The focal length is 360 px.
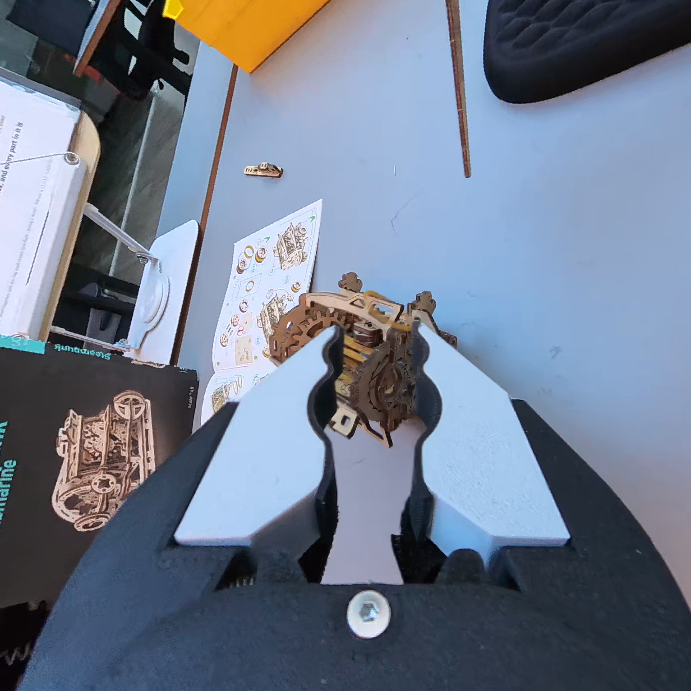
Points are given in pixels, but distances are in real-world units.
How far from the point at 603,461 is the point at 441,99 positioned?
26.3 centimetres

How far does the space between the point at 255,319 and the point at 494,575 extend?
0.320 metres

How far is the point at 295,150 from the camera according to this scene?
0.392 metres

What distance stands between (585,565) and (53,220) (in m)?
0.491

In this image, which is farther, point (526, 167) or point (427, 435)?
point (526, 167)

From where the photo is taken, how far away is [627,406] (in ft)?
0.481

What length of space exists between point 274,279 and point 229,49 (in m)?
0.338

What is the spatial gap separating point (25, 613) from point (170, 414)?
65.98 inches

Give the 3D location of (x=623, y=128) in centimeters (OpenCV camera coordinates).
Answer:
(14.1, -10.9, 17.6)

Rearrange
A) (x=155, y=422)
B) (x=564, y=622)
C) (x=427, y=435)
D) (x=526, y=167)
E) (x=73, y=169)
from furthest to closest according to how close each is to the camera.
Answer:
(x=73, y=169), (x=155, y=422), (x=526, y=167), (x=427, y=435), (x=564, y=622)

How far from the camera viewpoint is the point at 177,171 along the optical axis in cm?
63.5

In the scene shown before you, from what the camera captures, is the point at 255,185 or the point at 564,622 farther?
the point at 255,185

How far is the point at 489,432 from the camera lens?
0.264ft

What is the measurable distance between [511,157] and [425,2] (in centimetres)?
19.3

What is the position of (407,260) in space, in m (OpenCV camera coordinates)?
(0.045, -0.058, 0.253)

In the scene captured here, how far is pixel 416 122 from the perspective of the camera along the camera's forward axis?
0.280m

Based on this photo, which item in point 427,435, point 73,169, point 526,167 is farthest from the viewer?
point 73,169

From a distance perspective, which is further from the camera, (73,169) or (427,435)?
(73,169)

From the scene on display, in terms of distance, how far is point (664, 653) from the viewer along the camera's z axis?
0.142 feet

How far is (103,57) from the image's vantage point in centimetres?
238.1

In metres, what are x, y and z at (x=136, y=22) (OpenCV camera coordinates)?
(-1.570, -2.469, 3.084)

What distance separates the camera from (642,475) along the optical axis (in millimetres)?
137

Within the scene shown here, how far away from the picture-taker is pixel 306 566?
0.772 ft
